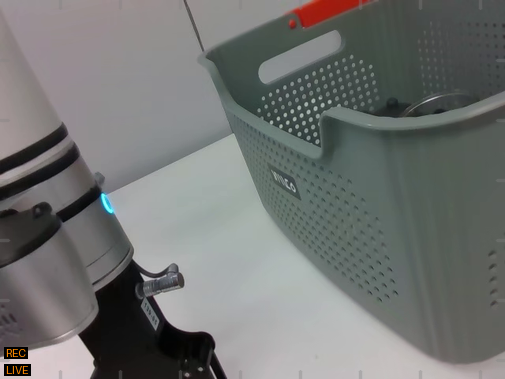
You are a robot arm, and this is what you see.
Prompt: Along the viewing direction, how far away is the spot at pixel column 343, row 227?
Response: 333 mm

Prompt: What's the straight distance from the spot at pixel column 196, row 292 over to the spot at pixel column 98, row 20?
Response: 428 mm

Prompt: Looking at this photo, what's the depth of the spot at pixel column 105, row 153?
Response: 758 mm

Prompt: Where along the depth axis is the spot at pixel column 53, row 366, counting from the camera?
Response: 454 mm

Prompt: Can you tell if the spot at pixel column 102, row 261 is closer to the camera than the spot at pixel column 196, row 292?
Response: yep

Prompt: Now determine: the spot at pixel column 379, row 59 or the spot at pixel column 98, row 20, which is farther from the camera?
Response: the spot at pixel column 98, row 20

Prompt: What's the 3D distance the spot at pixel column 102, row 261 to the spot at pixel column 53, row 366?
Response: 248 mm

